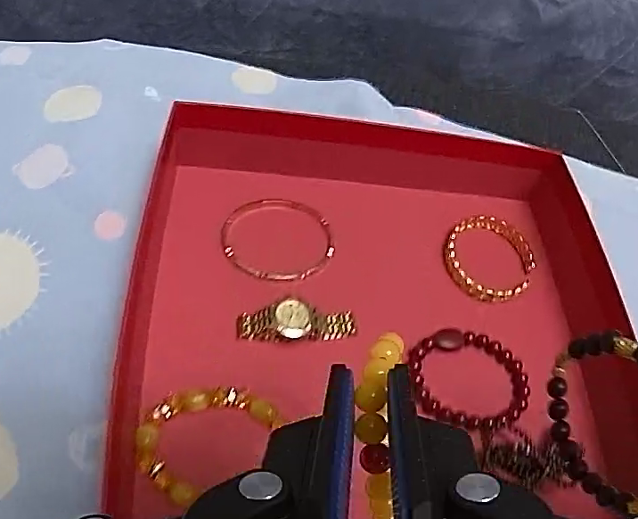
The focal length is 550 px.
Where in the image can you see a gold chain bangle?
(491, 256)

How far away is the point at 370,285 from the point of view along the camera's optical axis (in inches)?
11.71

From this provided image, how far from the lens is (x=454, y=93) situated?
0.427 metres

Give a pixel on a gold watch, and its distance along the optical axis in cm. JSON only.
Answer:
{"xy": [295, 323], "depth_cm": 26.2}

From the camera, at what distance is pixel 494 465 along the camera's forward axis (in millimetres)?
239

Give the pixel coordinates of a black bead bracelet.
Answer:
(618, 416)

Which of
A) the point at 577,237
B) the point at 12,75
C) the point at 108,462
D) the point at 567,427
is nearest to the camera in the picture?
the point at 108,462

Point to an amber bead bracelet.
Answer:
(200, 434)

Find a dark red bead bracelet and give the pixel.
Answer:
(471, 381)

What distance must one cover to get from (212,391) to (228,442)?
0.025m

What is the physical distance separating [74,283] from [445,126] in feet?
0.921

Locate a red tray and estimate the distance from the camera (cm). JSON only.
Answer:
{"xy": [587, 229], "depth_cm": 29.0}

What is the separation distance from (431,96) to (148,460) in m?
0.336

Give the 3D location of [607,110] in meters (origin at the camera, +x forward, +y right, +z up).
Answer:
(0.885, 0.528, 0.274)

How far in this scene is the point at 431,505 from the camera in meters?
0.077

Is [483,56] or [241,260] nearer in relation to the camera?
[241,260]

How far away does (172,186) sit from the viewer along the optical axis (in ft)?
1.006

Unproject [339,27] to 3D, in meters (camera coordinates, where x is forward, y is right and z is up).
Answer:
(0.767, 0.027, 0.345)

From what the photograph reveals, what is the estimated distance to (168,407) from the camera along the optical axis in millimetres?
233

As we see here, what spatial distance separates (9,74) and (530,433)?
42.4 cm

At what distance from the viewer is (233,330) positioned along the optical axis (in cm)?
26.7

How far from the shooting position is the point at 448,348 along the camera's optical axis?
27.8cm

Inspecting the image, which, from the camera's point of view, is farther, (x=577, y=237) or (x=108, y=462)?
(x=577, y=237)
